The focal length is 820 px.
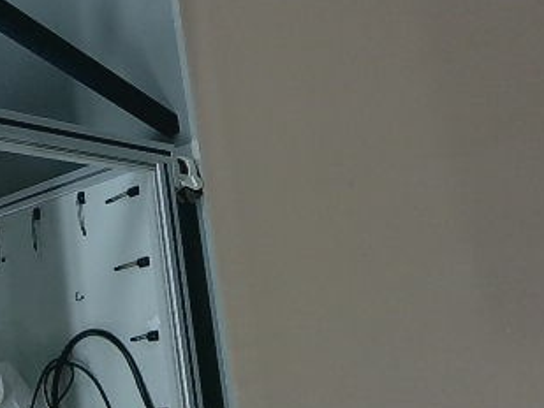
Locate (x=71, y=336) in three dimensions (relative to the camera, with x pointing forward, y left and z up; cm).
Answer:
(144.5, 35.9, -23.8)

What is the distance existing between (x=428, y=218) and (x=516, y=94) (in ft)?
0.24

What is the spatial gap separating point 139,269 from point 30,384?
331 millimetres

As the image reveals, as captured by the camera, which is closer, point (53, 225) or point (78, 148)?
point (78, 148)

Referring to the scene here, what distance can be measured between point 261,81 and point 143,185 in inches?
36.21

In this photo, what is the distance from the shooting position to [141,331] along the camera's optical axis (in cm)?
136.3

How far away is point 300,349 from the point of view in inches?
18.04

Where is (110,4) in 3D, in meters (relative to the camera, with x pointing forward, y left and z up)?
(1.545, 0.311, 0.385)

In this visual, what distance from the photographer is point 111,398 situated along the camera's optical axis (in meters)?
1.39

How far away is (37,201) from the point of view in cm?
150.9

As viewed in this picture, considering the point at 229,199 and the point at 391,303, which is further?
the point at 229,199

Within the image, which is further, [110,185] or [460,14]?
[110,185]

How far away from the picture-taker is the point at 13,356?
152.1 cm

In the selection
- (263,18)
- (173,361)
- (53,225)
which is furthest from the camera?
(53,225)

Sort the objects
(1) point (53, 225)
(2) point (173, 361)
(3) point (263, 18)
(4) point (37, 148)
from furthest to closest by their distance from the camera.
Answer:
1. (1) point (53, 225)
2. (2) point (173, 361)
3. (4) point (37, 148)
4. (3) point (263, 18)

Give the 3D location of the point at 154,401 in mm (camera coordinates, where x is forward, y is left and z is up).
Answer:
(1340, 194, -325)

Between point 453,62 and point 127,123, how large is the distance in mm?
1094

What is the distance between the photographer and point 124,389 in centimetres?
137.5

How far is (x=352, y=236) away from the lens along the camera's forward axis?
1.460 ft

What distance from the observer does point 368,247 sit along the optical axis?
1.447 feet

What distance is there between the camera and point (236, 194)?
18.96 inches

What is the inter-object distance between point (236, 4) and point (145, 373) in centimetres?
97.5

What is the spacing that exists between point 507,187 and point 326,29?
0.431 ft
